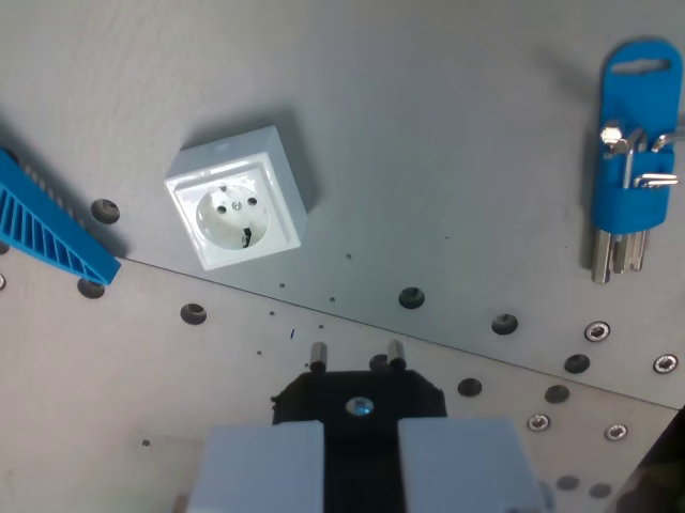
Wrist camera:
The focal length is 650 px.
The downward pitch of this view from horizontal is 62°.
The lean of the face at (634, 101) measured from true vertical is 84°.
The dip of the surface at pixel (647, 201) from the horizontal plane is 20°.
